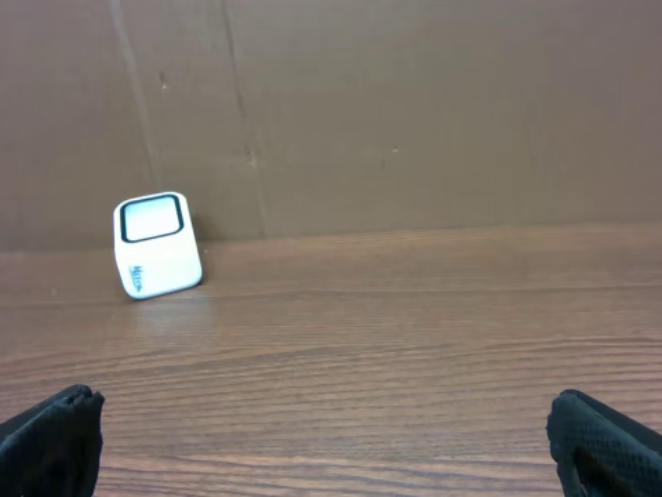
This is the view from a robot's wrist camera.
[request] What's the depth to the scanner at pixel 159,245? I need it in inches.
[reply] about 20.3 in
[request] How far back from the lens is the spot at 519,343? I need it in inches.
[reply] about 15.4 in
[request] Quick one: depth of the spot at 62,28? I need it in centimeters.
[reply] about 56.5 cm
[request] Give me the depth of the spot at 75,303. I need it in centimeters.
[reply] about 53.9 cm
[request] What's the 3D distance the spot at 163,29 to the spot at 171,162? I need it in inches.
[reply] about 6.7 in
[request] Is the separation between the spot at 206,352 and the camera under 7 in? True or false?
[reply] false
